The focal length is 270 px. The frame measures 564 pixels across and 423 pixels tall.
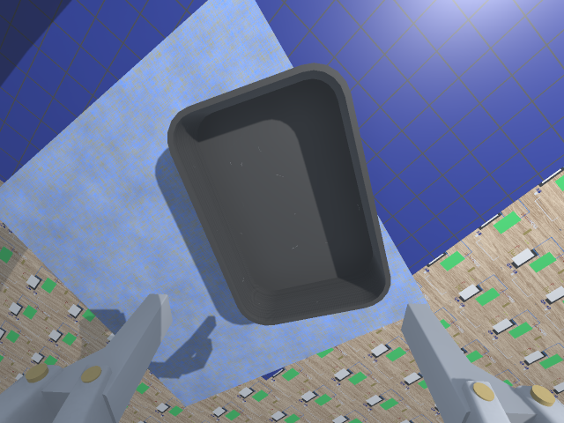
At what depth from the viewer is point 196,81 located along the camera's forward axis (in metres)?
0.283

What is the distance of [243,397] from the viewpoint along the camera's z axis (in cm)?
158.4

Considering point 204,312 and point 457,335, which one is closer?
point 204,312

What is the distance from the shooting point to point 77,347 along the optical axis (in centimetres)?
156.9

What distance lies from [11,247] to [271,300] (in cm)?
169.6

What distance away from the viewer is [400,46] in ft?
0.843

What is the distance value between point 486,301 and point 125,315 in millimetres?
1442

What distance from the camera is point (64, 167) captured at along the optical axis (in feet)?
1.082

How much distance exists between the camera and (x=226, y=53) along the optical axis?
0.271 meters

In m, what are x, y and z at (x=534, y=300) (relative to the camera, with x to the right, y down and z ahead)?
(1.119, 0.393, 1.203)

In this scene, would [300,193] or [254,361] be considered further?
[254,361]

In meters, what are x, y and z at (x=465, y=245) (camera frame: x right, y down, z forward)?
(0.776, 0.143, 1.146)

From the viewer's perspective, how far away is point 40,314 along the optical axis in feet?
4.942

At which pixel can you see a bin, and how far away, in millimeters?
(285,195), 313 millimeters

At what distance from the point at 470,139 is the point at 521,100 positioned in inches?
2.10

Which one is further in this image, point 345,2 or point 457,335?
point 457,335

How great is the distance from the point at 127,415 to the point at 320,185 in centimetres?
221.6

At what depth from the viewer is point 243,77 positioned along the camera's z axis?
27.8cm
